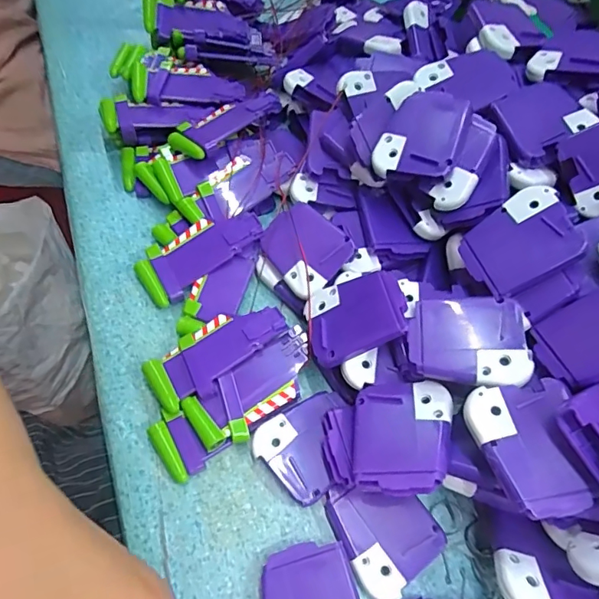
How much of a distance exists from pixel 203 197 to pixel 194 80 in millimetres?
122

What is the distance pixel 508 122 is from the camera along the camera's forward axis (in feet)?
1.06

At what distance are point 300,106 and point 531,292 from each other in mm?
246

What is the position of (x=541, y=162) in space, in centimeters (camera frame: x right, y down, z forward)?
(15.2, -8.6, 30.2)

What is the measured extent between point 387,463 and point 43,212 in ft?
2.26

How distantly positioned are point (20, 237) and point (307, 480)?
0.77 meters

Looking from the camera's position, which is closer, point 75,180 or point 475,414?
point 475,414

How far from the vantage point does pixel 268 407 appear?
0.952 ft

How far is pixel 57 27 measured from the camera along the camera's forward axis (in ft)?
1.57

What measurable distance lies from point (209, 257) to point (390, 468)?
18.0 cm

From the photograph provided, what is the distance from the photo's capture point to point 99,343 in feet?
1.04

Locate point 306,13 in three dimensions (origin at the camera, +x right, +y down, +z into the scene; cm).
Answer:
(0.7, -27.7, 46.3)

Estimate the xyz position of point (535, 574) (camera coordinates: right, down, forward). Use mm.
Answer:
(116, 136, 239)

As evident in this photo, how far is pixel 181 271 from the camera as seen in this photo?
331mm

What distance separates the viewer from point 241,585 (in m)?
0.26

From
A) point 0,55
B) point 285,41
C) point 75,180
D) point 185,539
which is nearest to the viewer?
point 185,539

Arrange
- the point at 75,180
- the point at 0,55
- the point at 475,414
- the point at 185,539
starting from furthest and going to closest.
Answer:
the point at 0,55 → the point at 75,180 → the point at 185,539 → the point at 475,414

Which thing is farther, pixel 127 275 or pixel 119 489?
pixel 127 275

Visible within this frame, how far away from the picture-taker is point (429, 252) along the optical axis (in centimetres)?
33.3

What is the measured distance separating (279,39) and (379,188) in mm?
208

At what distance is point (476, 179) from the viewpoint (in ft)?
0.99

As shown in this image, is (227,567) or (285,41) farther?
(285,41)

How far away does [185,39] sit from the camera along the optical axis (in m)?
0.40
